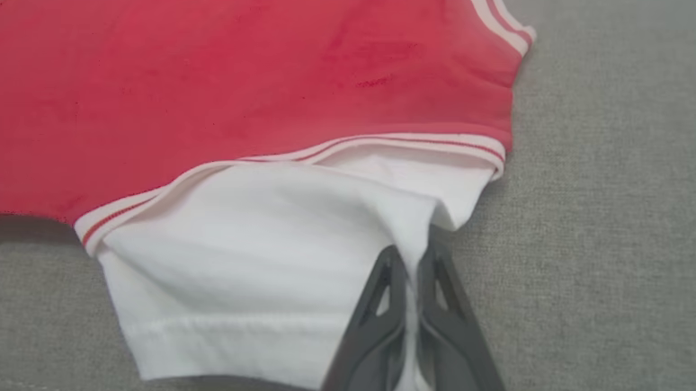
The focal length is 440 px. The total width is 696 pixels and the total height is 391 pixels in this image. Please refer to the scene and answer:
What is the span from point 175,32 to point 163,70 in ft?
0.11

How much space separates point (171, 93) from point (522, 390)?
20.2cm

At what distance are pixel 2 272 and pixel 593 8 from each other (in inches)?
11.57

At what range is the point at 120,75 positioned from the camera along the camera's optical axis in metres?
0.25

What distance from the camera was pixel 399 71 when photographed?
0.19 meters

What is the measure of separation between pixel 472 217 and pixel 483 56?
81mm

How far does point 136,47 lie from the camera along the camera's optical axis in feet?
0.86

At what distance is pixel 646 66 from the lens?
17.2 centimetres

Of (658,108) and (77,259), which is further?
(77,259)

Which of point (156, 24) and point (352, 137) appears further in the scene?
point (156, 24)

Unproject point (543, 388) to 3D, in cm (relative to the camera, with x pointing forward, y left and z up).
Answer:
(11.9, -5.4, -5.4)

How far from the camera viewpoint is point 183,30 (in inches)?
10.44

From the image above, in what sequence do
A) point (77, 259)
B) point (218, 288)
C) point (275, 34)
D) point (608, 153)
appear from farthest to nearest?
point (275, 34), point (77, 259), point (608, 153), point (218, 288)

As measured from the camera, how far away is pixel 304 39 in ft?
0.74

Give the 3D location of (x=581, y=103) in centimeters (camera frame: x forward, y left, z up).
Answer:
(16.9, -9.5, 3.7)

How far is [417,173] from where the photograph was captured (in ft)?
0.52

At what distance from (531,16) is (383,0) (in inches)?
3.08

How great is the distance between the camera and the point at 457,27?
0.21 meters

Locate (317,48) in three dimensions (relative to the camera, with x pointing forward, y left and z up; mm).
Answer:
(218, 14, 72)

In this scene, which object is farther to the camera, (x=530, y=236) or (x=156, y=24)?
(x=156, y=24)

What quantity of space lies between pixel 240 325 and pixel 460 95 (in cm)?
12.0

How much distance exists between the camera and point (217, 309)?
12.6 cm

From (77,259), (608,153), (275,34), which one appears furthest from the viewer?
(275,34)
